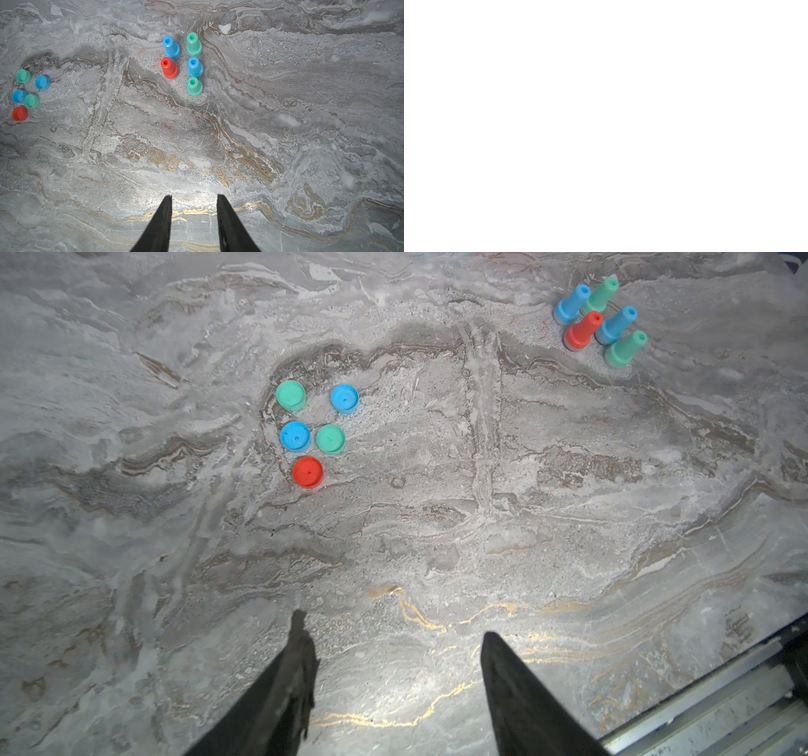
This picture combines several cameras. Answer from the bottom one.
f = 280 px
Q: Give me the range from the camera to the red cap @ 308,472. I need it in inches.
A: 9.9
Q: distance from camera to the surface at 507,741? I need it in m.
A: 0.081
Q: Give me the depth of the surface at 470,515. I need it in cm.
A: 26.6
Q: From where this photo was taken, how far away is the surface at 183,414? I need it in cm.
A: 25.7
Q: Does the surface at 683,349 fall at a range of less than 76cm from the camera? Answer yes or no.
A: yes
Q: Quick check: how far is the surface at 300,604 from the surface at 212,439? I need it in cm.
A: 15.9
